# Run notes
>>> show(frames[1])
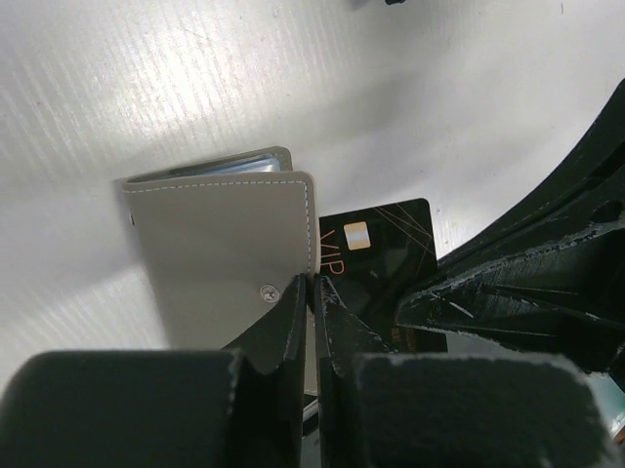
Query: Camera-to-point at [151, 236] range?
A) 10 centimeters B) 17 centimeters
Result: B
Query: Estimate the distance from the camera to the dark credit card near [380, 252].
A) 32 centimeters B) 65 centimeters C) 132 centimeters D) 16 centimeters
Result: D
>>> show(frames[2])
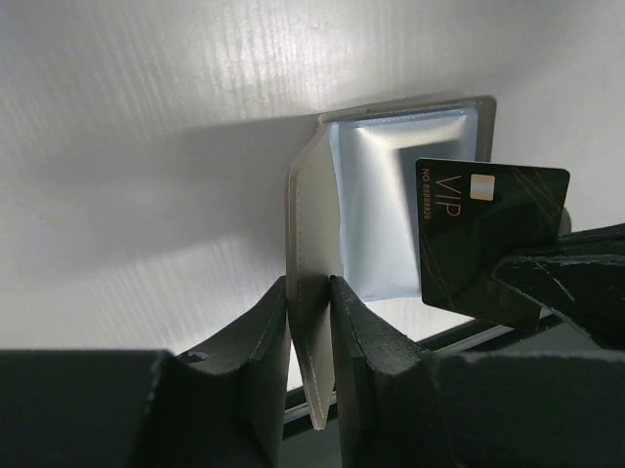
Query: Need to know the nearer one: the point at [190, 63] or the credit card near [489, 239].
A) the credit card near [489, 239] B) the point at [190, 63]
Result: B
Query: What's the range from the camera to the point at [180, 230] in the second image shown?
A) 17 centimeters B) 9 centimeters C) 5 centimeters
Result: A
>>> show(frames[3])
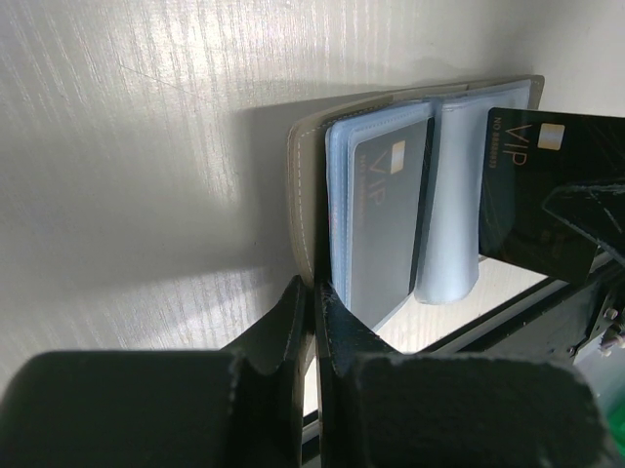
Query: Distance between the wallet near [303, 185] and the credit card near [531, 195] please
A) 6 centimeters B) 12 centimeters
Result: B
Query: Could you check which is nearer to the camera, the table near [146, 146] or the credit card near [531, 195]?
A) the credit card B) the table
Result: B
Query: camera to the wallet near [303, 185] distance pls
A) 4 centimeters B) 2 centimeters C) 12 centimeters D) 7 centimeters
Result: C
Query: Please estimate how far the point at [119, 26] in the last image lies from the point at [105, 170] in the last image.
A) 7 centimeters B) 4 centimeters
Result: B
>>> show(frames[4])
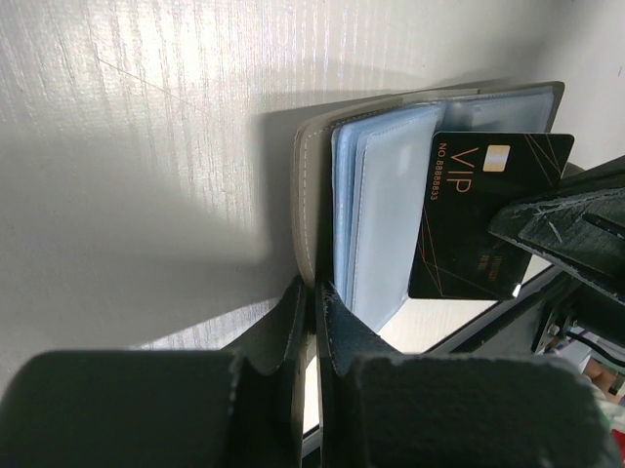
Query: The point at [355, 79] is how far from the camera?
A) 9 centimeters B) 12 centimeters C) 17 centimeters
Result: B
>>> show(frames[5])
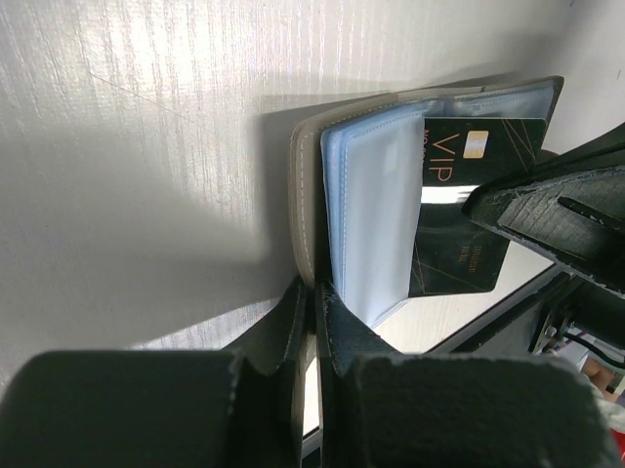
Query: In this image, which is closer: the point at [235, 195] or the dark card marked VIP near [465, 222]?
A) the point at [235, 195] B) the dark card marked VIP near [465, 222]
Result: A
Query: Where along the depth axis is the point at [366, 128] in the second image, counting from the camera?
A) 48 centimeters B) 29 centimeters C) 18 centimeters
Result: C
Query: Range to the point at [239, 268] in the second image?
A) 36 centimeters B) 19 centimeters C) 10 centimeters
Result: B
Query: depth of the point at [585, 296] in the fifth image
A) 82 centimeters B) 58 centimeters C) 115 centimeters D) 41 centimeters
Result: D
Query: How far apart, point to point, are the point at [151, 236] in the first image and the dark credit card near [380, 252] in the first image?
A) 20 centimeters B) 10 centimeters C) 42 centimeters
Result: B
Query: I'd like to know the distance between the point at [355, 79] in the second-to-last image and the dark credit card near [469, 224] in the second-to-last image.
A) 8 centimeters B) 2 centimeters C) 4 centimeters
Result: A
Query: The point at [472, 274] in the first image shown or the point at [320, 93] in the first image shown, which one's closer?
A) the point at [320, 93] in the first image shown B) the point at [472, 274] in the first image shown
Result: B
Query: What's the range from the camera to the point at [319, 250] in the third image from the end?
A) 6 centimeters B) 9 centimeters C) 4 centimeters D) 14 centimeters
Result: D
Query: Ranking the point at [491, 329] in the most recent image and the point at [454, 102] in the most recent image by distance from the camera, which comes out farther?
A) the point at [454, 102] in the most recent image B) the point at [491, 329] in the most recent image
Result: B
